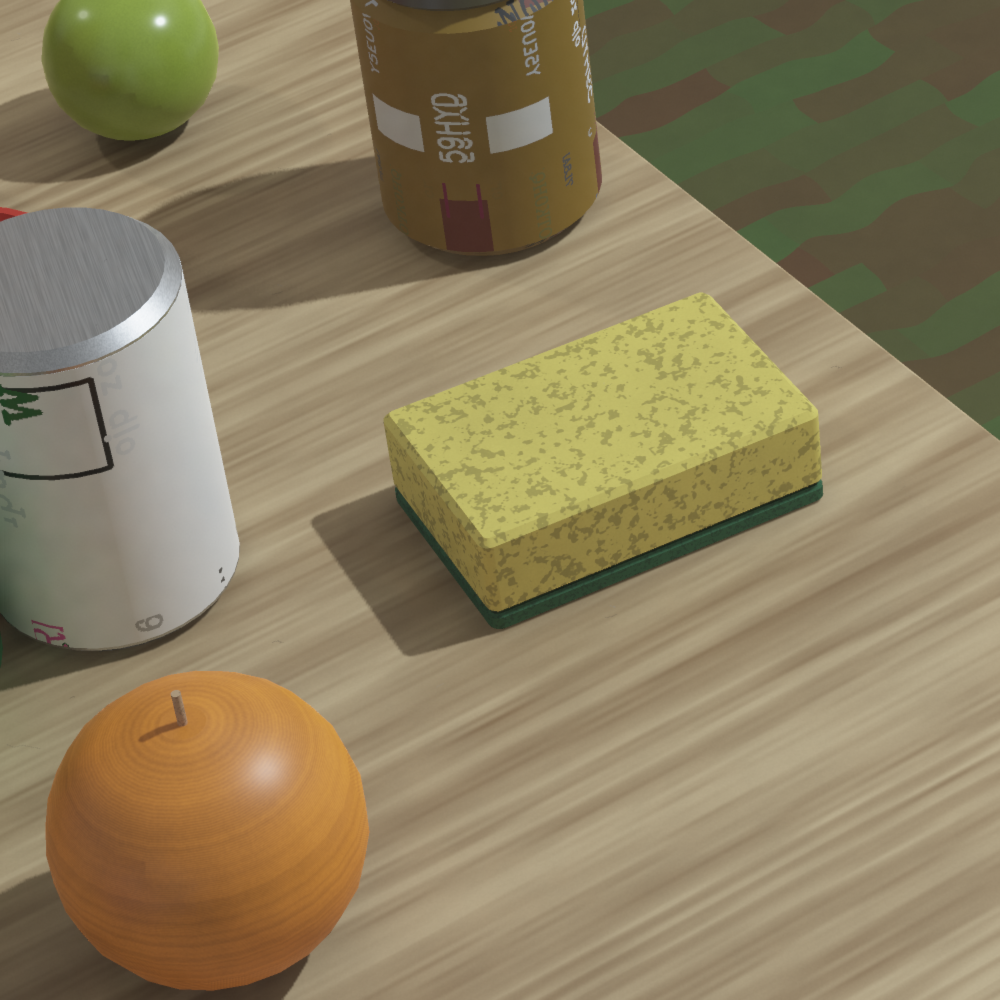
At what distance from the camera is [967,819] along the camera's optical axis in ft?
2.974

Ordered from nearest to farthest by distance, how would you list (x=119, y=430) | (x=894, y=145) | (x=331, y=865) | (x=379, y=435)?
(x=331, y=865), (x=119, y=430), (x=379, y=435), (x=894, y=145)

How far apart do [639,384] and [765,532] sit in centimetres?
5.7

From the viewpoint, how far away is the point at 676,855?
90.8 cm

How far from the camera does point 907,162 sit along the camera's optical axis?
2.682m

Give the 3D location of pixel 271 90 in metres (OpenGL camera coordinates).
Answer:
(-0.080, 0.144, -1.208)

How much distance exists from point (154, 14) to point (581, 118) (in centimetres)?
15.8

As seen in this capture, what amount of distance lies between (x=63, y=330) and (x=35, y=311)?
0.043ft

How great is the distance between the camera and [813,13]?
2857mm

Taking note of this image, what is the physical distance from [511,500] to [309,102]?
27.5 cm

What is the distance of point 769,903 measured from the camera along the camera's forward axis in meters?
0.892

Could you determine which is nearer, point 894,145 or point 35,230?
point 35,230

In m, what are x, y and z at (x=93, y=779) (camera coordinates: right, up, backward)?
(-0.101, -0.069, -0.854)

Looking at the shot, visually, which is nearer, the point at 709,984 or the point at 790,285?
the point at 709,984

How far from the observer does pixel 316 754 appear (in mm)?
861

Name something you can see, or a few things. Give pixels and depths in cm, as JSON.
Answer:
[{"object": "sponge", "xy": [603, 458], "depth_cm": 98.3}]

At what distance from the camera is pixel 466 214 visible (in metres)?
1.102

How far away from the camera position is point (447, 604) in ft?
3.258
